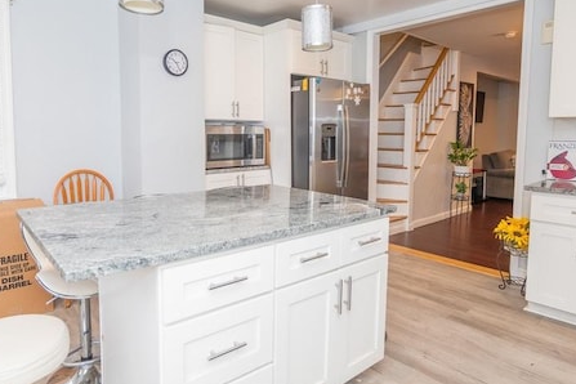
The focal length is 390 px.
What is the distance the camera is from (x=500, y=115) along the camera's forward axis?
346 inches

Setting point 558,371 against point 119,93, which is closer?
point 558,371

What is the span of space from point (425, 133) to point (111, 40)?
4.29 meters

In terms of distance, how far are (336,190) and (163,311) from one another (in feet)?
9.99

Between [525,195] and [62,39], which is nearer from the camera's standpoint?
[62,39]

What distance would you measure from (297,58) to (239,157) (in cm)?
114

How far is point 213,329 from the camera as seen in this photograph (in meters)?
1.34

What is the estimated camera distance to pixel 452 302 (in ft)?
10.1

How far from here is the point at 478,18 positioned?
4394mm

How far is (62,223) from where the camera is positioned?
4.88 ft

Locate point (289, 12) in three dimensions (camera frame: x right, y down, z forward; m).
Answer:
(0.01, -1.86, 3.90)

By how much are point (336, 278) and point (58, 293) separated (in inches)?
48.2

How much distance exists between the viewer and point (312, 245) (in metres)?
1.65

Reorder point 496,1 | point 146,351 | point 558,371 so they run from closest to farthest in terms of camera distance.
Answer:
point 146,351 < point 558,371 < point 496,1

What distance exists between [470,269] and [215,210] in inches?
114

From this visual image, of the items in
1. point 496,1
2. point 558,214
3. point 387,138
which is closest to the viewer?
point 558,214

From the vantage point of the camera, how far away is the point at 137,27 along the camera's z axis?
287 centimetres

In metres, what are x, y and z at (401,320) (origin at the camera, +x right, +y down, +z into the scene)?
(0.74, 0.84, 2.76)

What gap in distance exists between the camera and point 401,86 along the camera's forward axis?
20.0 ft

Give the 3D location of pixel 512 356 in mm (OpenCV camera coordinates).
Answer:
(1241, 910, 2401)

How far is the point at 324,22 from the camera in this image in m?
1.95

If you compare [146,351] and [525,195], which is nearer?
[146,351]

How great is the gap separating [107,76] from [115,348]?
2.46 m
